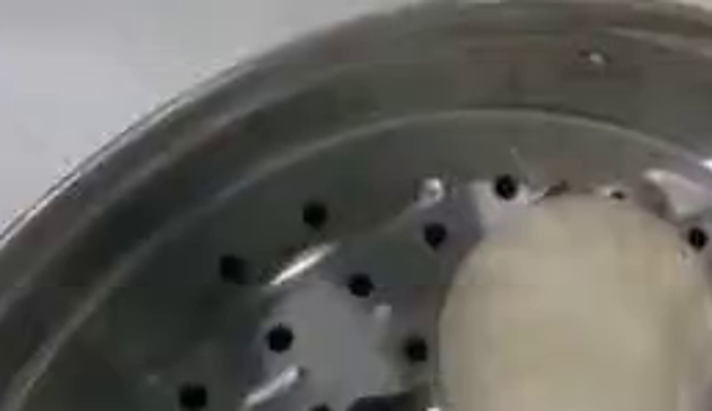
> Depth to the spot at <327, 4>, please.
0.413 meters
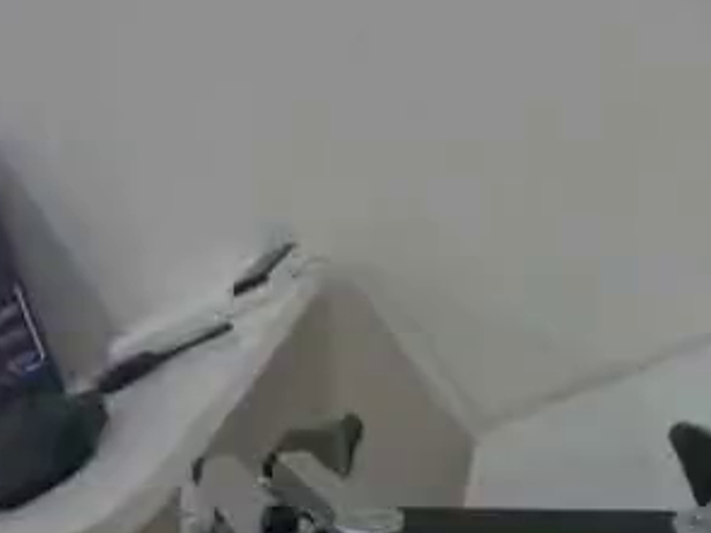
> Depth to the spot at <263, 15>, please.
0.664 meters
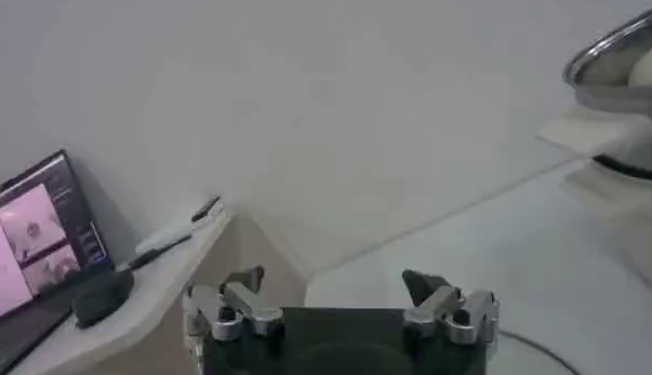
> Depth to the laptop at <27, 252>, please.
0.692 meters
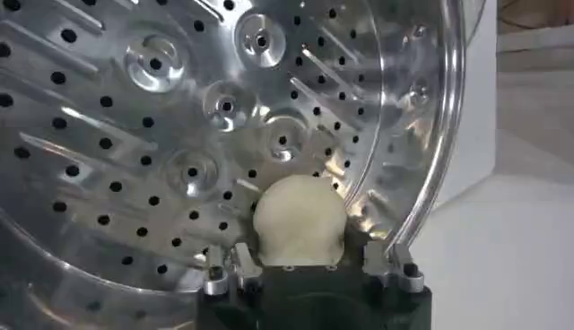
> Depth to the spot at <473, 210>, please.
0.551 meters
